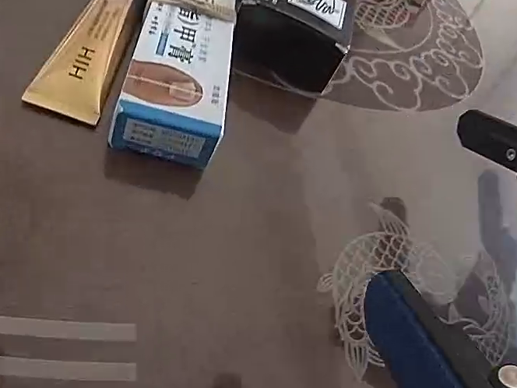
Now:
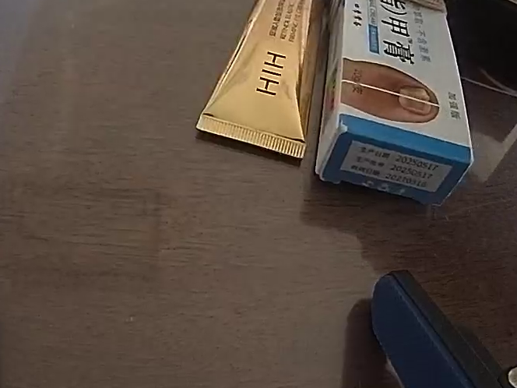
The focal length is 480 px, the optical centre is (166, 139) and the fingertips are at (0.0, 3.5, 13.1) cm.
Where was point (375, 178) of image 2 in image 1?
[149, 146]
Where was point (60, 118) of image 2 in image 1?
out of view
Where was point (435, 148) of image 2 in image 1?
[192, 125]
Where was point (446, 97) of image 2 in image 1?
[211, 89]
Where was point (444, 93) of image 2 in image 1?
[209, 86]
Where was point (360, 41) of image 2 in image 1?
[150, 46]
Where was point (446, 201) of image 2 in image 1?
[212, 166]
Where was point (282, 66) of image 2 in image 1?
[91, 58]
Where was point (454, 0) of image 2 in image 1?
[243, 14]
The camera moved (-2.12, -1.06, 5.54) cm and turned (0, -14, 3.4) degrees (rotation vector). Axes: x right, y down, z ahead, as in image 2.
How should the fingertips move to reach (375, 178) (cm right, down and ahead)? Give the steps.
Same point in image 1: (149, 146)
Lens distortion: too large to triangulate
Depth ≈ 12.4 cm
Right of the camera ≈ 5.8 cm
Down from the camera ≈ 1.1 cm
From the fingertips = (right, down, depth) − fingertips = (5.8, 1.1, 12.4) − (0.0, 3.5, 13.1) = (5.8, -2.4, -0.7) cm
Between the fingers? no
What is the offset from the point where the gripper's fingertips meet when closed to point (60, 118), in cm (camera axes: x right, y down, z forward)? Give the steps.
Same point in image 1: out of view, so can't triangulate
Depth ≈ 15.2 cm
Right of the camera = (x − centre x) × depth ÷ focal length = (60 − 166) × 15.2 ÷ 480 = -3.4 cm
Down from the camera = (y − centre y) × depth ÷ focal length = (118 − 139) × 15.2 ÷ 480 = -0.7 cm
From the fingertips = (right, down, depth) − fingertips = (-3.4, -0.7, 15.2) − (0.0, 3.5, 13.1) = (-3.4, -4.2, 2.1) cm
Between the fingers? no
